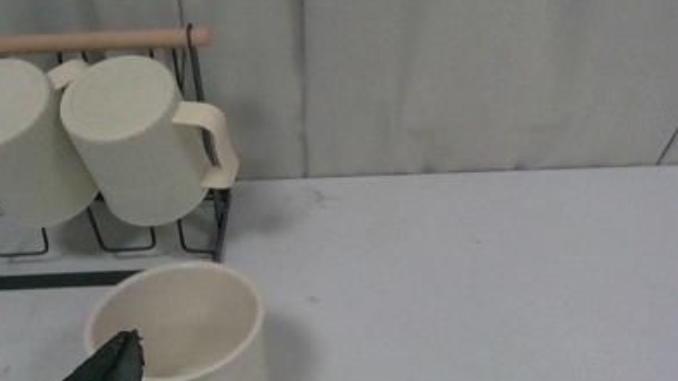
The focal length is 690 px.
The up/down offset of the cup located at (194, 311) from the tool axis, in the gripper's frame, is 8 inches down.
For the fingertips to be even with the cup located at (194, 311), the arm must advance 9 inches.
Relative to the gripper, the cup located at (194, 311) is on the left.
